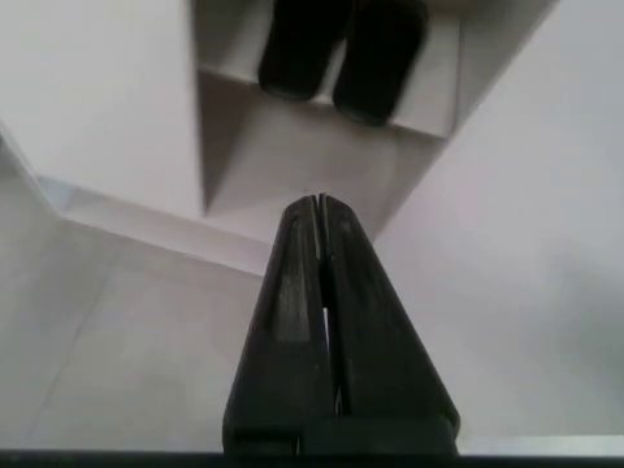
Query: From the camera, how far is the floor @ [29, 339] (metres)?
Result: 0.745 m
Query: Ranking the spot at pixel [278, 139] and the spot at pixel [212, 37] by distance from the camera, which comes out farther?
Result: the spot at pixel [278, 139]
Query: Given the spot at pixel [581, 406] and the spot at pixel [53, 37], return the one farther from the camera.
Result: the spot at pixel [581, 406]
Query: How far away from the viewer does the spot at pixel [212, 255] sit (metres)?
Result: 0.859 m
Query: Kindly provide the distance between the spot at pixel [53, 37] and the spot at pixel [278, 139]. [metres]
Result: 0.441 m
